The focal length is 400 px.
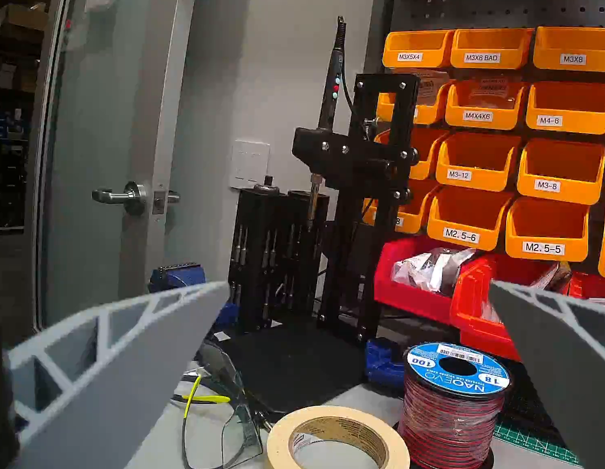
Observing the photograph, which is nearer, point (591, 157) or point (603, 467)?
point (603, 467)

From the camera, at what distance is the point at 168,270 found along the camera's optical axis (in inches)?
19.79

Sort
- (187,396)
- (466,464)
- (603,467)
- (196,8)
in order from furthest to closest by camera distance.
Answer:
1. (196,8)
2. (187,396)
3. (466,464)
4. (603,467)

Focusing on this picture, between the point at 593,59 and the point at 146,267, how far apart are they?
39.36 inches

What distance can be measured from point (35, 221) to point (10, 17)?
2781mm

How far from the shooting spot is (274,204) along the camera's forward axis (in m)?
0.520

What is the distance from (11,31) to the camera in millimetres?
3091

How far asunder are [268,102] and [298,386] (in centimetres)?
67.1

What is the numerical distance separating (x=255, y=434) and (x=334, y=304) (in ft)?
0.749

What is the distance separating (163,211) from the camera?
1.003 meters

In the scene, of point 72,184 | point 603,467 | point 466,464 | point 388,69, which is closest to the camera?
point 603,467

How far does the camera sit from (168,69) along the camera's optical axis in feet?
2.976

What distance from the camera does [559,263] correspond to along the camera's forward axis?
390 millimetres

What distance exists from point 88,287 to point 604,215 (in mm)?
1438

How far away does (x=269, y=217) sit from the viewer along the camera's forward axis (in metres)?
0.518

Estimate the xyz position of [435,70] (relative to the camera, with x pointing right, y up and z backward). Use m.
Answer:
(0.173, 0.214, -0.479)

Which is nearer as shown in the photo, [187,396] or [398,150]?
[187,396]

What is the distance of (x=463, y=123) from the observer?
1.500 feet

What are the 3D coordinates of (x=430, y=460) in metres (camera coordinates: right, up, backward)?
(0.105, -0.194, -0.324)

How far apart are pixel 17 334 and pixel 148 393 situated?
7.418 feet

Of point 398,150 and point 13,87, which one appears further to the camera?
point 13,87

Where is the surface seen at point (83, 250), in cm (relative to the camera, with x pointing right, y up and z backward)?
(-74.3, -6.3, -135.7)

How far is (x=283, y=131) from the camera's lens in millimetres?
880
